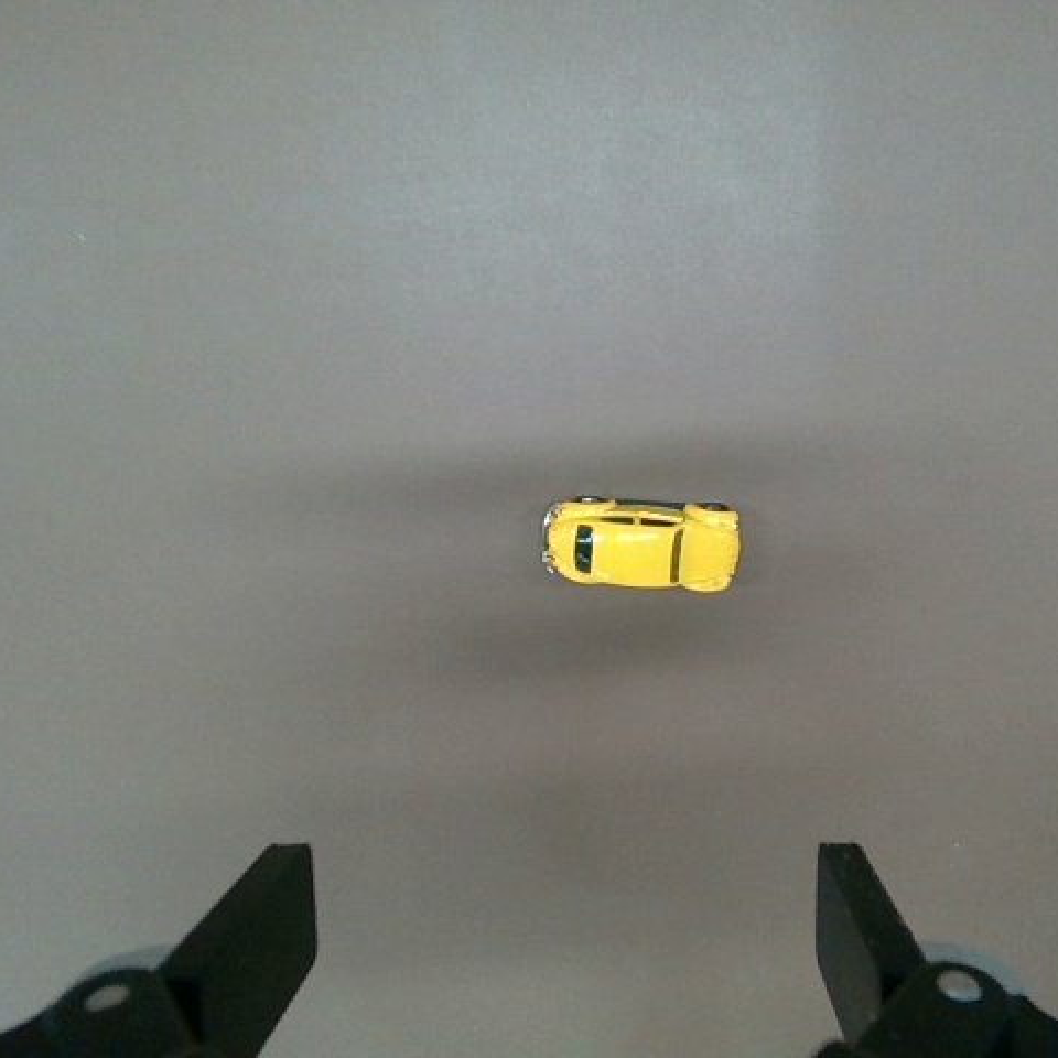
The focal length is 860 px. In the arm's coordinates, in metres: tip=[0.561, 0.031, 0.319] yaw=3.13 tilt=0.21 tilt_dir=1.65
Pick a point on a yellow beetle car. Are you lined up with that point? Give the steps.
Yellow beetle car: at (598, 541)
Spot straight below the gripper: (591, 480)
Offset right in the image ≈ 0.003 m
Offset up in the image ≈ -0.025 m
Image right, in the arm's axes = (cos(yaw), sin(yaw)) = (cos(3.13), sin(3.13)) = (-1.000, 0.012)
Image up, in the arm's axes = (-sin(yaw), cos(yaw)) = (-0.012, -1.000)
Move = offset right × image right + offset up × image up = 0.003 × (-1.000, 0.012) + (-0.025) × (-0.012, -1.000) = (-0.003, 0.025) m
Goal = tip + move = (0.561, 0.031) + (-0.003, 0.025) = (0.558, 0.056) m
Distance to move = √((-0.003)² + 0.025²) = 0.025 m
Lined up (within 0.02 m)? 0.025 ≥ 0.02, so no
